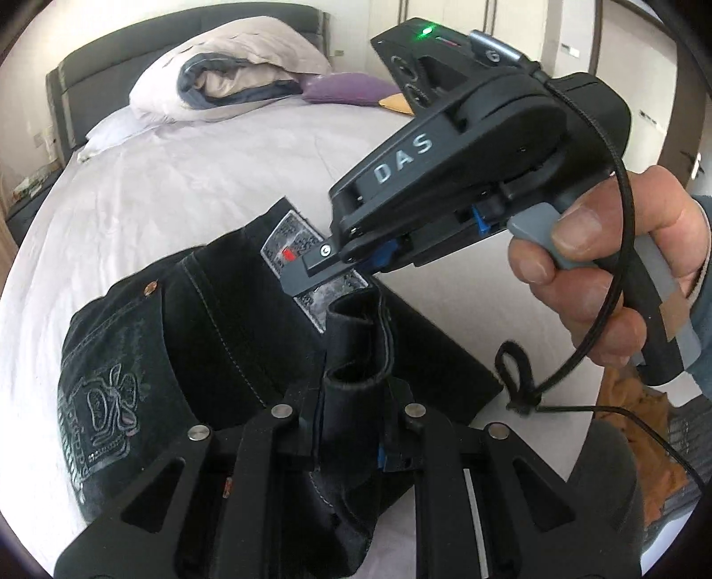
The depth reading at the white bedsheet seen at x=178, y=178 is 0.45 m.
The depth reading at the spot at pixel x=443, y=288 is 0.28 m.
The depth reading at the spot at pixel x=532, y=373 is 0.22 m.
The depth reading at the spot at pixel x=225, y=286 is 0.18 m.
